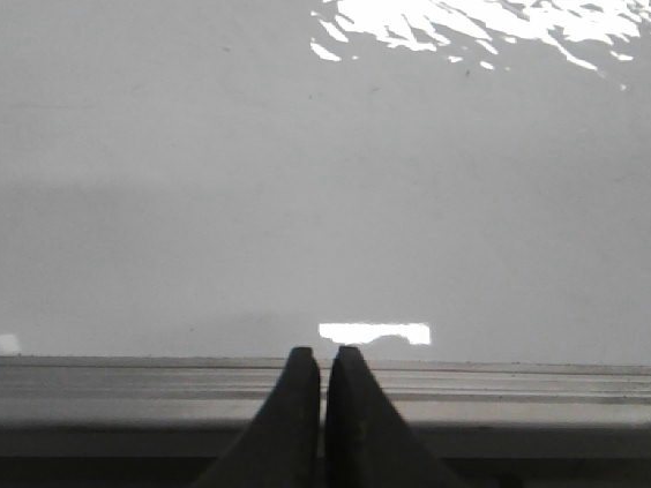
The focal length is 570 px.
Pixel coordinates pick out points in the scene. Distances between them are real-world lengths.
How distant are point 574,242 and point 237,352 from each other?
0.112m

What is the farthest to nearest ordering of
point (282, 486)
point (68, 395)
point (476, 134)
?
point (476, 134) → point (68, 395) → point (282, 486)

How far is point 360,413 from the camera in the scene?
8.7 centimetres

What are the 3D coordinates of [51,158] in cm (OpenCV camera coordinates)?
(-8.2, -2.6, 17.1)

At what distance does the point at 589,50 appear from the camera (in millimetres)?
188

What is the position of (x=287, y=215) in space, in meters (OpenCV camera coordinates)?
(-0.012, -0.009, 0.176)

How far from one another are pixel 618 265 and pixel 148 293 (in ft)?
0.484

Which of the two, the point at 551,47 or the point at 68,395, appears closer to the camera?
the point at 68,395

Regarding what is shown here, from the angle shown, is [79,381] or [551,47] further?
[551,47]

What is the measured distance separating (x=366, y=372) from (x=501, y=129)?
0.113m

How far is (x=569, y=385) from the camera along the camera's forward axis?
17.8 centimetres

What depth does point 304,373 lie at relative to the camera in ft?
0.326

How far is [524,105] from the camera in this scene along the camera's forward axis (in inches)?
7.29

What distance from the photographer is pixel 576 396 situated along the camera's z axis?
17.7 cm

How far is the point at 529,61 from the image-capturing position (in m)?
0.186

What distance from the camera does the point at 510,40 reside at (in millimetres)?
186

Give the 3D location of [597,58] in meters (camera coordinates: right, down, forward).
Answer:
(0.090, -0.062, 0.188)

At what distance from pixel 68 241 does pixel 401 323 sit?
10.3 cm

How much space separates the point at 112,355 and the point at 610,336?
153 millimetres

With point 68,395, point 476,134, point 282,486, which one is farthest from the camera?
point 476,134

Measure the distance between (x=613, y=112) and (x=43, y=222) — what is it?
18.3 centimetres

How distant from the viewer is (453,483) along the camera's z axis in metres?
0.072
